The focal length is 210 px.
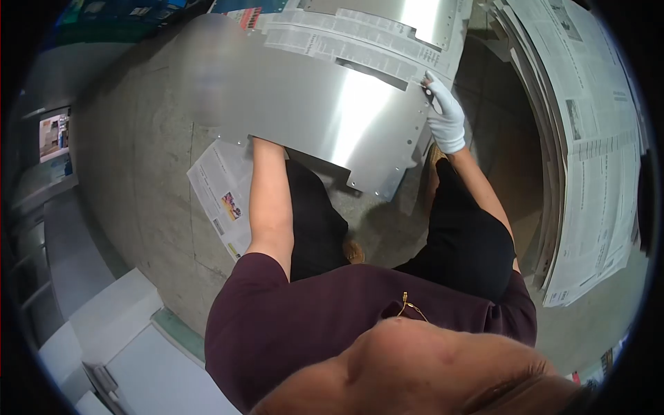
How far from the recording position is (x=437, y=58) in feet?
1.31

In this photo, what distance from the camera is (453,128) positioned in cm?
31.9

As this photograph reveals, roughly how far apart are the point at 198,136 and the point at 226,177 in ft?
0.85

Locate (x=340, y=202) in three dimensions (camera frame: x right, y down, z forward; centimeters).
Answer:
(4.0, -0.5, 72.0)

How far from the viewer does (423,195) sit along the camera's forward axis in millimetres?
610

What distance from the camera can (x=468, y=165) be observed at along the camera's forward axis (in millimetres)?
336

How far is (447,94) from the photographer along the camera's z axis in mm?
302

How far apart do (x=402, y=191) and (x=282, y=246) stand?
43.5 centimetres

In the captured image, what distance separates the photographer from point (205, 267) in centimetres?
106.7

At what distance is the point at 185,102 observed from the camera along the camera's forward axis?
0.82m

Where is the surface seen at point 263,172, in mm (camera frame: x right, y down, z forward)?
(-123, -59, 387)

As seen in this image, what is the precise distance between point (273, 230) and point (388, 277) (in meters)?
0.22

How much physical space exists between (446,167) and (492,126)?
34.7cm

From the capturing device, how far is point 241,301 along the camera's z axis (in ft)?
0.67

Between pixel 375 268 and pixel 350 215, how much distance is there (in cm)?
46.6

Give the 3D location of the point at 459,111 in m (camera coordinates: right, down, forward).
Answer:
(0.238, -0.168, 0.310)

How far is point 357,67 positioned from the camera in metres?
0.45
